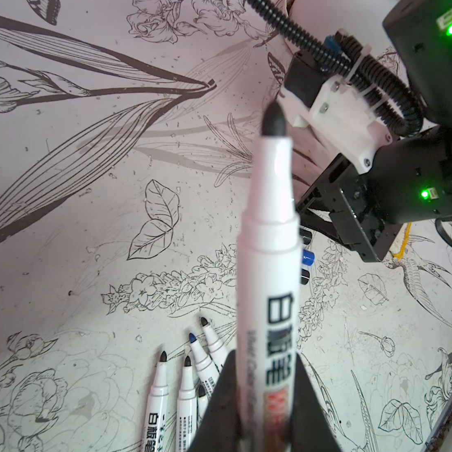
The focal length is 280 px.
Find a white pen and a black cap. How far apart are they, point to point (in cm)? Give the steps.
White pen: at (268, 418), depth ≈ 5.8 cm
Black cap: at (273, 121), depth ≈ 4.8 cm
Offset in the image plane ≈ 5.6 cm
Depth offset = 5.8 - 4.8 = 1.0 cm
Straight-line distance = √(offset in the image plane² + depth offset²) = √(5.6² + 1.0²) = 5.7 cm
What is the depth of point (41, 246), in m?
0.188
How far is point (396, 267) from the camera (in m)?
0.351
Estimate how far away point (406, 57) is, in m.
0.128
